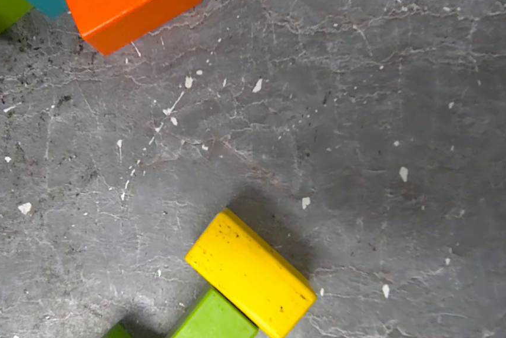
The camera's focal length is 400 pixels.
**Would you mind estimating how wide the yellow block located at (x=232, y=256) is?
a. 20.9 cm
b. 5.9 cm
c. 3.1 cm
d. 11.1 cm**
c

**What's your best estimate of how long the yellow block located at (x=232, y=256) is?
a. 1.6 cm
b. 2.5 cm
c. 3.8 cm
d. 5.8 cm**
d

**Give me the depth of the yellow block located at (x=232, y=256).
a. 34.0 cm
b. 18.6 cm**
b

